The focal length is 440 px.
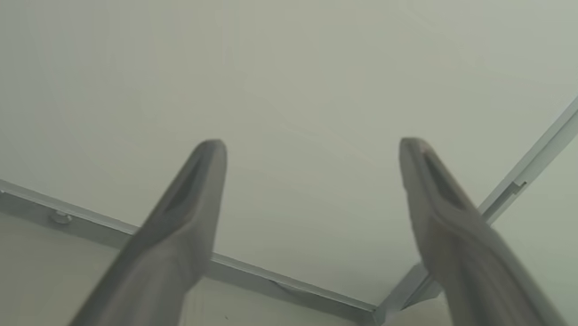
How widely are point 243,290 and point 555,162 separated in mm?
707

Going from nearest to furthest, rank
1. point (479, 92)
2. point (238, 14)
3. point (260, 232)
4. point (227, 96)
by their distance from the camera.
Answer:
point (238, 14) < point (227, 96) < point (479, 92) < point (260, 232)

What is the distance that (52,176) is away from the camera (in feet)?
2.348

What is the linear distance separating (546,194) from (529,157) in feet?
0.394

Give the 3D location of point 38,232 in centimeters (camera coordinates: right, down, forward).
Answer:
(-42.4, 11.7, 77.3)

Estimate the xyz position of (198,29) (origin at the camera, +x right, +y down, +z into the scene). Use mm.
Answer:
(-129, -192, 620)

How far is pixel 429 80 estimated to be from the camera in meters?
0.727

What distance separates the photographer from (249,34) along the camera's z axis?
0.635 meters

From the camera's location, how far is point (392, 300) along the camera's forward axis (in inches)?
40.23

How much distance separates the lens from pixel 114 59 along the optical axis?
62.6 centimetres

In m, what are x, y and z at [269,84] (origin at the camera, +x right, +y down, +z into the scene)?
(-0.029, -0.125, 0.684)

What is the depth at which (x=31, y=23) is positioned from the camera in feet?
1.915

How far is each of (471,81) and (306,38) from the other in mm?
314

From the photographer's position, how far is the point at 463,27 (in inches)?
26.85

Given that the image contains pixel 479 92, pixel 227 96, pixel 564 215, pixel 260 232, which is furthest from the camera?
pixel 564 215

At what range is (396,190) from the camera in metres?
0.848

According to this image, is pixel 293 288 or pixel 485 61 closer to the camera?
pixel 485 61

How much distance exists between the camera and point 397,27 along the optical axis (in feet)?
2.180

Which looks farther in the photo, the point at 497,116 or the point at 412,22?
the point at 497,116

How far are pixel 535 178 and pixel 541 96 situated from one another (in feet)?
0.648

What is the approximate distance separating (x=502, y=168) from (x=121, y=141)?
0.721 metres

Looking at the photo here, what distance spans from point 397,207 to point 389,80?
0.281 meters

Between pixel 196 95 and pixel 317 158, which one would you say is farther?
pixel 317 158
